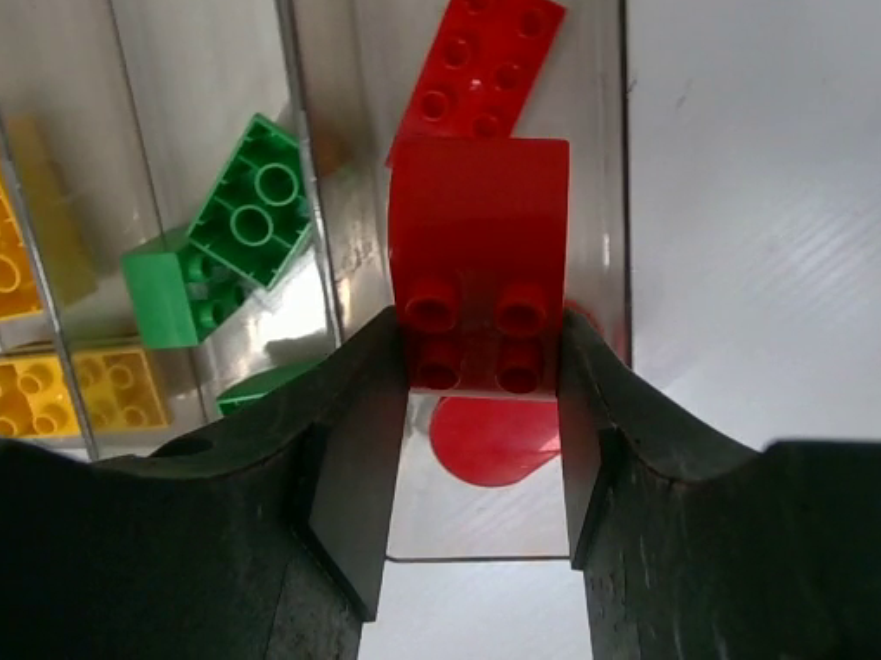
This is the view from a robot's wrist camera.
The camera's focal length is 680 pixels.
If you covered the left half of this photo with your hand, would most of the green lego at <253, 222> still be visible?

No

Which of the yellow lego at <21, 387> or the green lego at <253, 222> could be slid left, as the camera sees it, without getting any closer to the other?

The yellow lego

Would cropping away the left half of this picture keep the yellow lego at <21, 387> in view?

No

